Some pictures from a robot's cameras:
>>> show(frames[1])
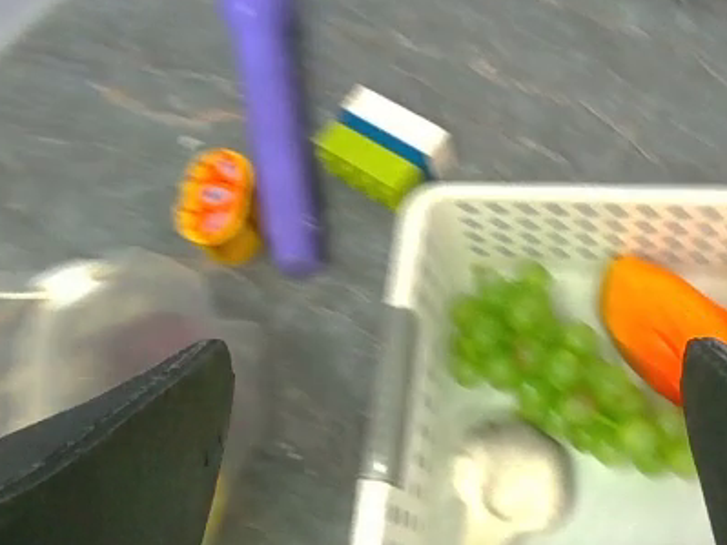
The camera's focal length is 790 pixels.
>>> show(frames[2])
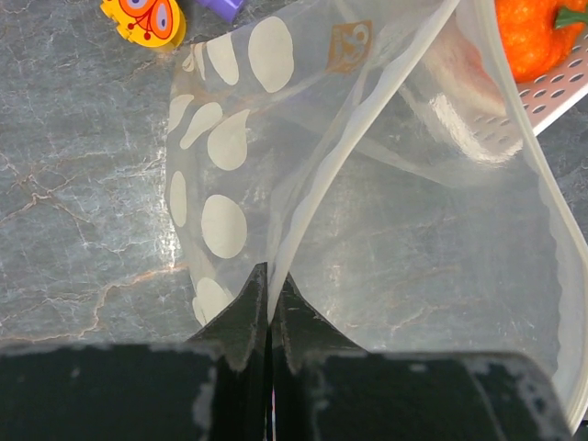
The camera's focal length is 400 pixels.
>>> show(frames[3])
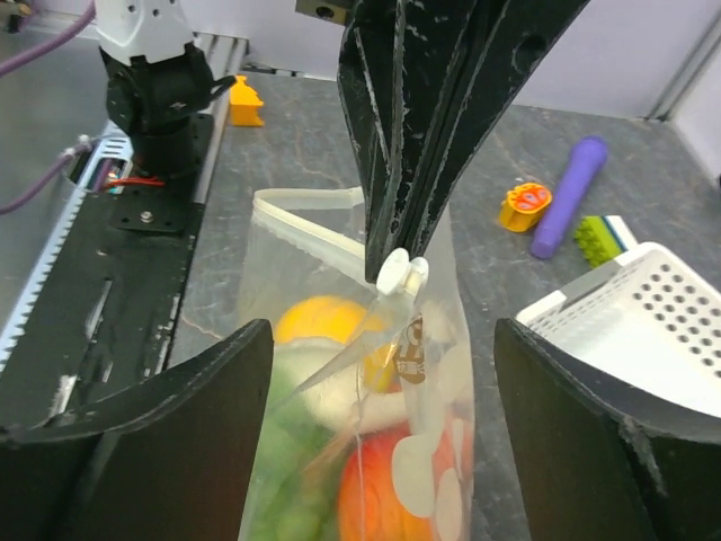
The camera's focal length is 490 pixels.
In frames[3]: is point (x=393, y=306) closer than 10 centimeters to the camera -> no
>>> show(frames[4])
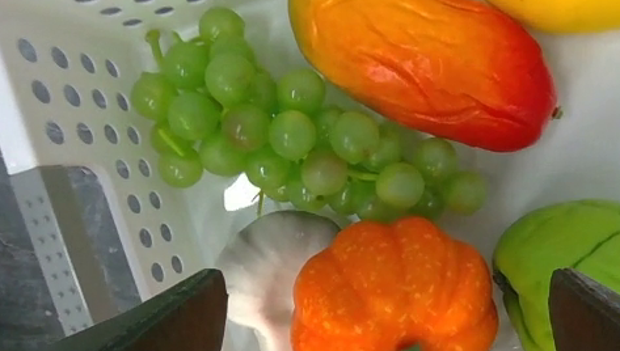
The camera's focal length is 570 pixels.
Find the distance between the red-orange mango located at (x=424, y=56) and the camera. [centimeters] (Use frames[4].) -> 20.3 centimeters
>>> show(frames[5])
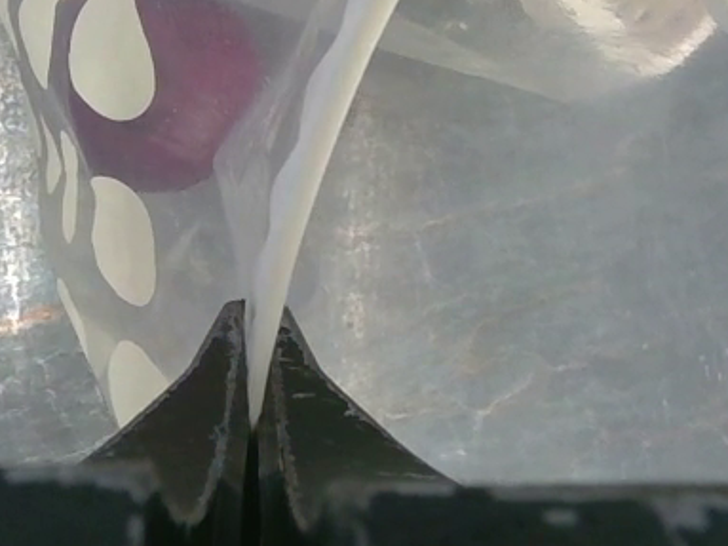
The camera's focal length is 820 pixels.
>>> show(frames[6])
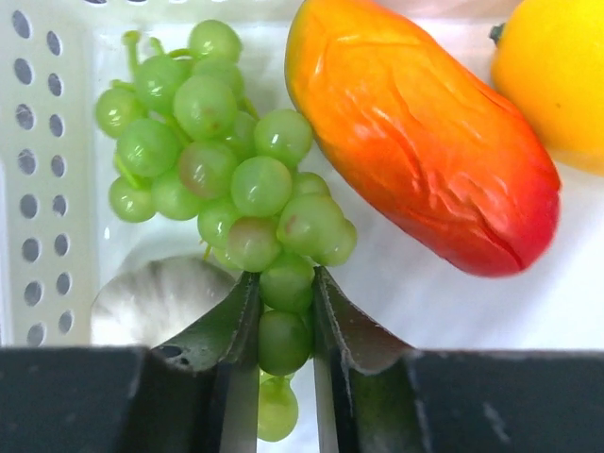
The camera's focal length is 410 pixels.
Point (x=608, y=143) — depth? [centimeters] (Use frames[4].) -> 23.2 centimeters
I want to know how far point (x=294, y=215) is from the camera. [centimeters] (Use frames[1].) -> 47.0 centimeters
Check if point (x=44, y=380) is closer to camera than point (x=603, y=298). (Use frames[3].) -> yes
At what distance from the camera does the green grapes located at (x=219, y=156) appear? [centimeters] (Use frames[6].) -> 12.6 centimeters
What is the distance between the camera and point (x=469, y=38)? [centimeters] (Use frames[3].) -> 12.0 centimeters
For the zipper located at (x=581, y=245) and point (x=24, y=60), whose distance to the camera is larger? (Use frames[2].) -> the zipper located at (x=581, y=245)
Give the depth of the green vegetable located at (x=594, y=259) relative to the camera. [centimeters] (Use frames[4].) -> 18.2 centimeters
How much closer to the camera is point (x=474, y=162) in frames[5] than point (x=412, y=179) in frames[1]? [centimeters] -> 10.6 centimeters
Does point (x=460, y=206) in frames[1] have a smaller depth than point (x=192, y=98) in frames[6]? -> no
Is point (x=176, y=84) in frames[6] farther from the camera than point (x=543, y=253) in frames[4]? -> no
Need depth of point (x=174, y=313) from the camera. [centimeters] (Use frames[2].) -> 34.9 centimeters
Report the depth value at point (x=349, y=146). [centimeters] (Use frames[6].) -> 12.6 centimeters
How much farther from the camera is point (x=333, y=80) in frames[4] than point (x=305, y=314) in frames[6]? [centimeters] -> 9.6 centimeters
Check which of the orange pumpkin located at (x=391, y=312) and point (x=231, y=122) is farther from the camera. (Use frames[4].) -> point (x=231, y=122)
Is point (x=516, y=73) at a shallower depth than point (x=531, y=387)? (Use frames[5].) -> yes
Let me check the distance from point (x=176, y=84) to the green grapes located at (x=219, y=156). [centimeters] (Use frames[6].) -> 2.9 centimeters
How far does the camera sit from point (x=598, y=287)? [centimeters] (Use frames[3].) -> 43.9 centimeters
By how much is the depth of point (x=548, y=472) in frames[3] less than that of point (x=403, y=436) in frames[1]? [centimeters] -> 26.1 centimeters
